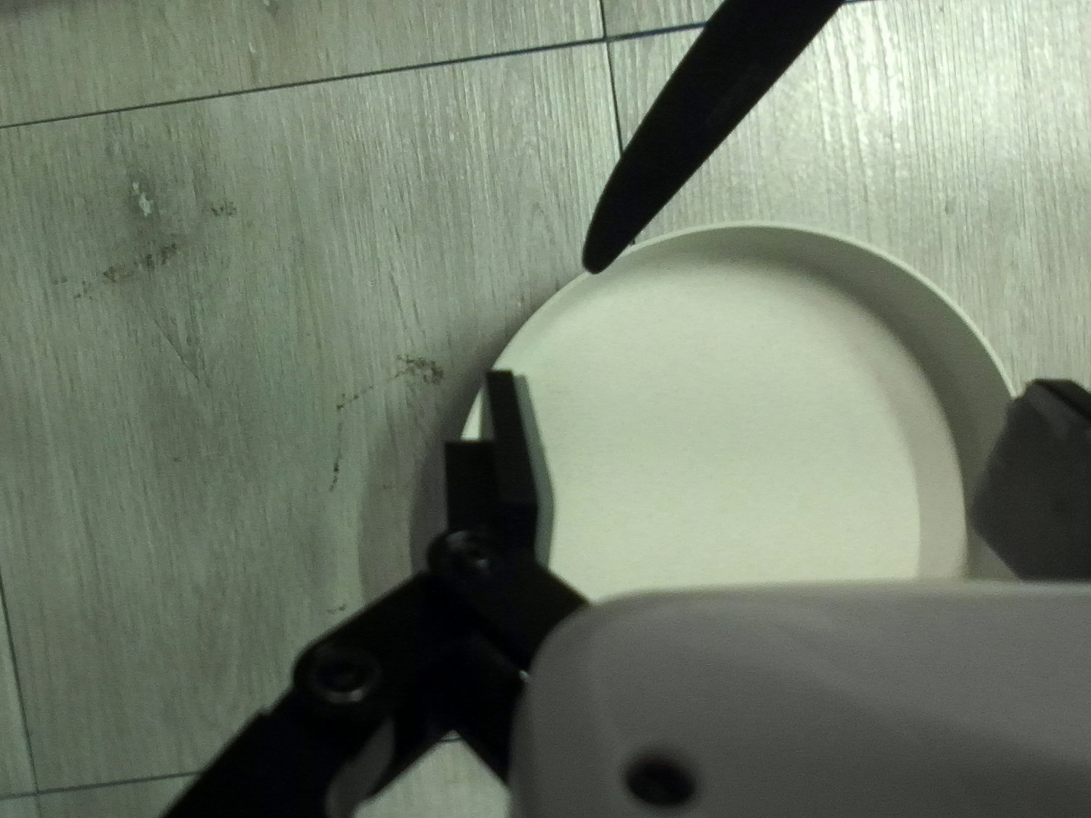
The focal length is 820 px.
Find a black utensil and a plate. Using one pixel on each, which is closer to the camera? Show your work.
Black utensil: pixel (757, 35), depth ≈ 17.0 cm
Plate: pixel (767, 387), depth ≈ 37.2 cm
Comparison: 17.0 < 37.2
Closer to the camera: black utensil
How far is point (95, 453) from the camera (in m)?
0.381
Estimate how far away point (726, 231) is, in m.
0.349
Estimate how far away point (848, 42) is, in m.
0.365
